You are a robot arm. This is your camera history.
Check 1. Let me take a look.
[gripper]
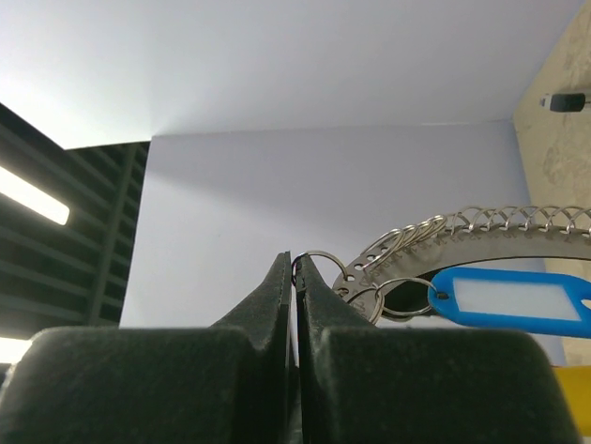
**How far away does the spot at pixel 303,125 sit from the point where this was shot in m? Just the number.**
0.932

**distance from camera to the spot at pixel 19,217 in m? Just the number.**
1.899

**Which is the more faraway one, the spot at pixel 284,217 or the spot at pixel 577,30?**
spot at pixel 284,217

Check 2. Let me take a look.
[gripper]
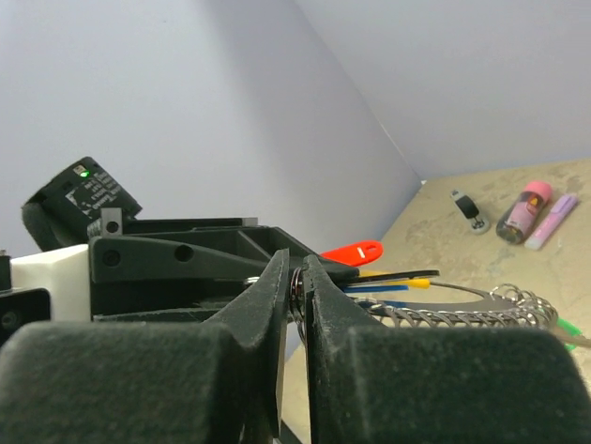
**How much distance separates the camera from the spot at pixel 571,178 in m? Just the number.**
0.652

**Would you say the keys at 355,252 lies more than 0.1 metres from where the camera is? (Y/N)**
Y

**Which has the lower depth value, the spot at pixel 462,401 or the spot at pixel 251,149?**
spot at pixel 462,401

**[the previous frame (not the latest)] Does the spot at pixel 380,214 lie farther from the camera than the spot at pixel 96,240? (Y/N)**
N

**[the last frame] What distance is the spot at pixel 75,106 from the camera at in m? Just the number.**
0.683

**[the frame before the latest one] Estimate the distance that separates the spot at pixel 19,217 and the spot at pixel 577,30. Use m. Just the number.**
2.318

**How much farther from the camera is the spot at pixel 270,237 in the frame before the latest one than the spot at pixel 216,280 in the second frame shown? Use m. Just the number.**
0.684

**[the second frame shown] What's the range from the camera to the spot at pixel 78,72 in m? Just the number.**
0.686

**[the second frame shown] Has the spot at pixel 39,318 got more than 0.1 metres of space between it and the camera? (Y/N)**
Y

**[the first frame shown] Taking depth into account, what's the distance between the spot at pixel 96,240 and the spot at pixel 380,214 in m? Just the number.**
2.150

